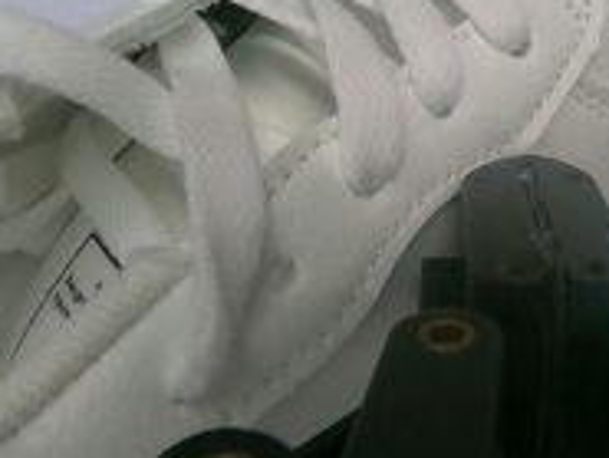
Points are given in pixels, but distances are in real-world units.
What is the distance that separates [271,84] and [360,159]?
28mm

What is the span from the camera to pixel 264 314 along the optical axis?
0.109 m

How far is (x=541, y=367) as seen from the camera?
7.7 centimetres

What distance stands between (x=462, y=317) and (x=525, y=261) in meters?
0.012

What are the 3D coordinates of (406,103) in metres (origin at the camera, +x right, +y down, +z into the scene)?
(0.017, -0.021, 0.120)

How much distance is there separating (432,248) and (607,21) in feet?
0.193

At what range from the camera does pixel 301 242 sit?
112 millimetres

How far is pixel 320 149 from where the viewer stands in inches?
4.49

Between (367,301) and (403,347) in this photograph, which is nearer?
(403,347)

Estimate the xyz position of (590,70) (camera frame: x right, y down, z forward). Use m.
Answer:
(0.055, -0.030, 0.129)

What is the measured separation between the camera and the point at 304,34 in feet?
0.412

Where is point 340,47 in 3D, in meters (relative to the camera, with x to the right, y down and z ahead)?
(0.006, -0.030, 0.120)

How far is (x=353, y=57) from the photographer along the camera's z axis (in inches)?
4.69

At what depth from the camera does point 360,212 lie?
117mm

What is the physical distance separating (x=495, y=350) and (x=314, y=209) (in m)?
0.050

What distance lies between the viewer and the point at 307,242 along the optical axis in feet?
0.369

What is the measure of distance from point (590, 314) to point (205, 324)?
0.051 m

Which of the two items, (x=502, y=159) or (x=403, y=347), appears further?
(x=502, y=159)

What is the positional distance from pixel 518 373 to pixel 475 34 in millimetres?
71

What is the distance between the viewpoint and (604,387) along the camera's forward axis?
7.5cm
